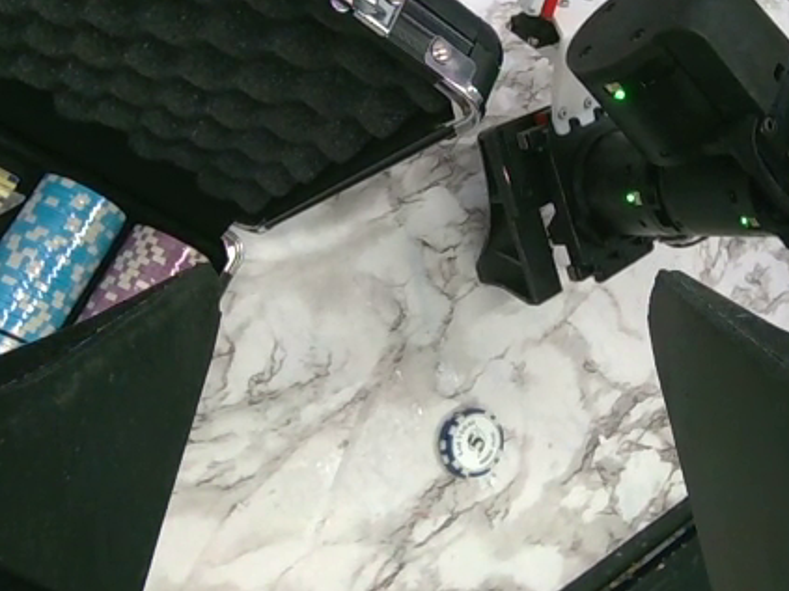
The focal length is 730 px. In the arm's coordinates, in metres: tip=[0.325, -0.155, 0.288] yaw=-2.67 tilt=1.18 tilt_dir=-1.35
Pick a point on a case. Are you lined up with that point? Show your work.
Case: at (112, 0)
Going straight down, the gripper lands at: (175, 337)
Error right in the image ≈ -0.058 m
Error up in the image ≈ 0.100 m
Image right, in the arm's axes = (cos(yaw), sin(yaw)) = (cos(-2.67), sin(-2.67)) = (-0.891, -0.454)
Image up, in the arm's axes = (-sin(yaw), cos(yaw)) = (0.454, -0.891)
Move = error right × image right + error up × image up = -0.058 × (-0.891, -0.454) + 0.100 × (0.454, -0.891) = (0.097, -0.063) m
Target = tip + move = (0.325, -0.155) + (0.097, -0.063) = (0.422, -0.218) m
Distance to move = √(0.097² + (-0.063)²) = 0.116 m
Lined up (within 0.02 m)? 0.116 ≥ 0.02, so no
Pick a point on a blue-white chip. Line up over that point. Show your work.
Blue-white chip: at (472, 435)
Going straight down, the gripper lands at: (175, 337)
Error right in the image ≈ 0.181 m
Error up in the image ≈ -0.055 m
Image right, in the arm's axes = (cos(yaw), sin(yaw)) = (cos(-2.67), sin(-2.67)) = (-0.891, -0.454)
Image up, in the arm's axes = (-sin(yaw), cos(yaw)) = (0.454, -0.891)
Move = error right × image right + error up × image up = 0.181 × (-0.891, -0.454) + (-0.055) × (0.454, -0.891) = (-0.186, -0.033) m
Target = tip + move = (0.325, -0.155) + (-0.186, -0.033) = (0.139, -0.188) m
Distance to move = √((-0.186)² + (-0.033)²) = 0.189 m
Lined up before moving (within 0.02 m)? 0.189 ≥ 0.02, so no
